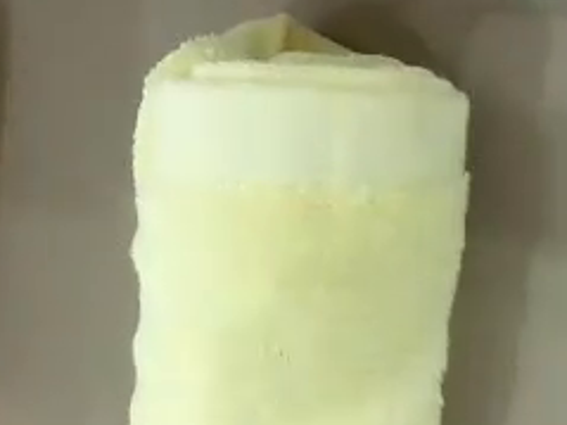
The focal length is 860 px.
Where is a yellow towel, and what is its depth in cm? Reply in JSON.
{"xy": [290, 419], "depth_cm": 18.2}
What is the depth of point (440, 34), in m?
0.222
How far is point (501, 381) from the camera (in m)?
0.229
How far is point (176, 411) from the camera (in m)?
0.182
